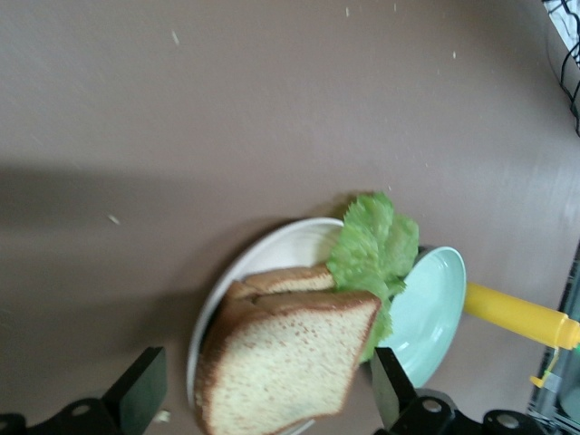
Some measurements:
Would the gripper have to move left or right to meet the crinkled green lettuce leaf near (373,254)?
A. right
B. left
A. right
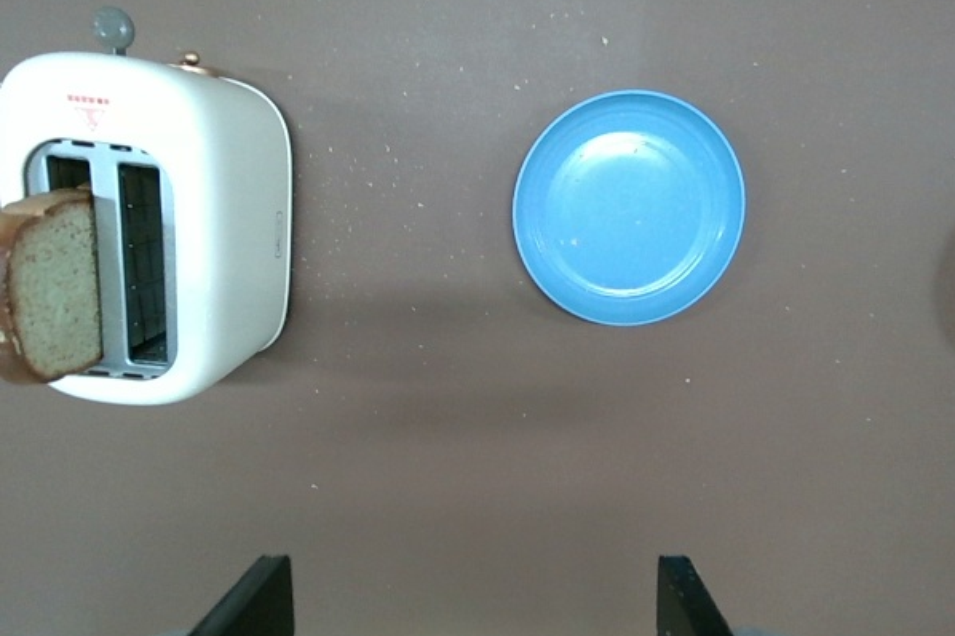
Would the gripper have to move left or right to meet the slice near (51,339)?
A. left
B. right
A. left
